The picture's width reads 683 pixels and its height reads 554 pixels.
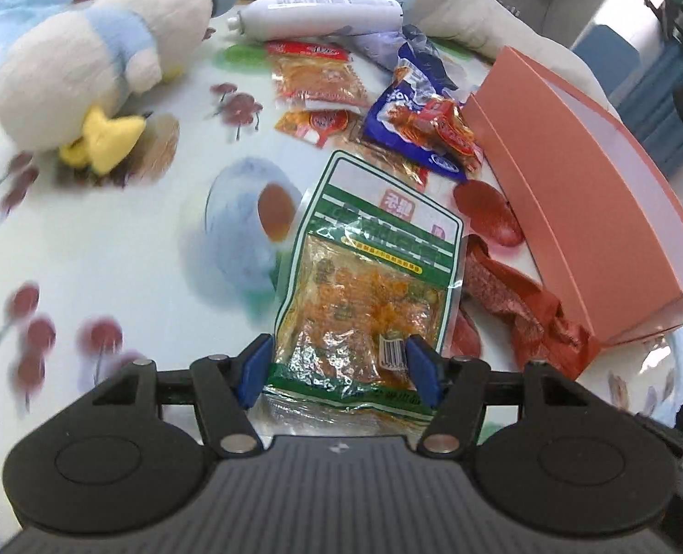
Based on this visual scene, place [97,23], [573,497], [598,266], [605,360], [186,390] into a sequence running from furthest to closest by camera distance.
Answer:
[605,360] > [598,266] > [97,23] > [186,390] > [573,497]

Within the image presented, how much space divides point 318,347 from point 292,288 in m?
0.03

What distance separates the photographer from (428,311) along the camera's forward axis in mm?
180

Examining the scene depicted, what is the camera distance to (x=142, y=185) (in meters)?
0.20

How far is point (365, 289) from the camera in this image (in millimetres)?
169

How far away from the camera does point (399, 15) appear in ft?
1.19

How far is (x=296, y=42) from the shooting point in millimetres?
358

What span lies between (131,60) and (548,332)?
32.1cm

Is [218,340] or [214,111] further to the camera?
[214,111]

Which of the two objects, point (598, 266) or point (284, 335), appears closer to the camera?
point (284, 335)

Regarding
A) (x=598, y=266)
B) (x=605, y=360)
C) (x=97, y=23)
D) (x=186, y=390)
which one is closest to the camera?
(x=186, y=390)

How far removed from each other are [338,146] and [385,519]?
277mm

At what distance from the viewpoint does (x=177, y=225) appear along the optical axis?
0.641ft

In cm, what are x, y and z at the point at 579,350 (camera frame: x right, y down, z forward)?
(14.6, 4.7, 17.2)

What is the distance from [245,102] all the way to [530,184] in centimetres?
28.1

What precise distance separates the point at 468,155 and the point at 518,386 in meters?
0.28

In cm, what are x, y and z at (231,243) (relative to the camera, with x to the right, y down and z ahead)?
(-6.6, -2.0, 20.1)

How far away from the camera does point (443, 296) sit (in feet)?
0.61

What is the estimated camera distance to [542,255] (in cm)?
28.0

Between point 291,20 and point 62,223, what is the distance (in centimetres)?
33.0

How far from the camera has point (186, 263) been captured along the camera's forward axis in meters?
0.18

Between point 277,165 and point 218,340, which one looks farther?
point 277,165

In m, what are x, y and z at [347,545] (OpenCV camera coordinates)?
(0.001, 0.038, 0.038)
